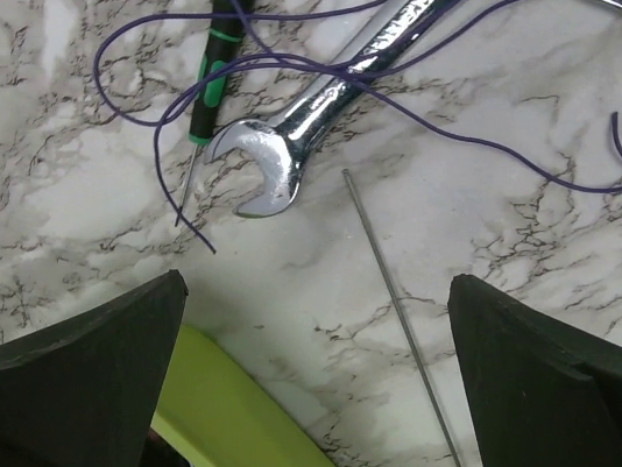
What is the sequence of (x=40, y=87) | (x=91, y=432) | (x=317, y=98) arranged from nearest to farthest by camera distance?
1. (x=91, y=432)
2. (x=317, y=98)
3. (x=40, y=87)

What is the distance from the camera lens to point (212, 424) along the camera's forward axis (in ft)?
0.671

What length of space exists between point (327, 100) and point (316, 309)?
4.21 inches

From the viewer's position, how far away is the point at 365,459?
0.272m

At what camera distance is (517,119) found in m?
0.183

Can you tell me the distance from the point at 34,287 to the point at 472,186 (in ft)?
0.855

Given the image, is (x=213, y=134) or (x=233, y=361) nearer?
(x=213, y=134)

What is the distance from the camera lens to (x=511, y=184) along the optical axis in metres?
0.193

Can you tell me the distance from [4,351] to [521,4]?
0.635 ft

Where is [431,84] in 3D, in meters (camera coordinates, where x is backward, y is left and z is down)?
(-0.187, -0.050, -0.062)

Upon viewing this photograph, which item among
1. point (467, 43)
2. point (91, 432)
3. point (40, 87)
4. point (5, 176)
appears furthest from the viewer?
point (5, 176)

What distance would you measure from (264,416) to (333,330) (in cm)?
5.8

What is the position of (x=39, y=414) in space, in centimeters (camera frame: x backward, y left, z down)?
(-7.8, 4.5, 3.0)

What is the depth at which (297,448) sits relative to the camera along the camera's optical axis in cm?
24.7

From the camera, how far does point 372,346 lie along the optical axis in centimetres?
24.1

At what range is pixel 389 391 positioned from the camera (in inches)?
9.82

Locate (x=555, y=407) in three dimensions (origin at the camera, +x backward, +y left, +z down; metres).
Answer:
(-0.077, -0.043, 0.031)

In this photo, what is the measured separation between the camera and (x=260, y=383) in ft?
0.885

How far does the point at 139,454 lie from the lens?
0.118m

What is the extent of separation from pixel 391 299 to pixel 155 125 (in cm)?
14.4

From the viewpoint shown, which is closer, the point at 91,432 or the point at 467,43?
the point at 91,432

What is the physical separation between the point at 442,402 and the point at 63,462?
20.3 cm

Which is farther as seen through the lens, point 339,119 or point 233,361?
point 233,361
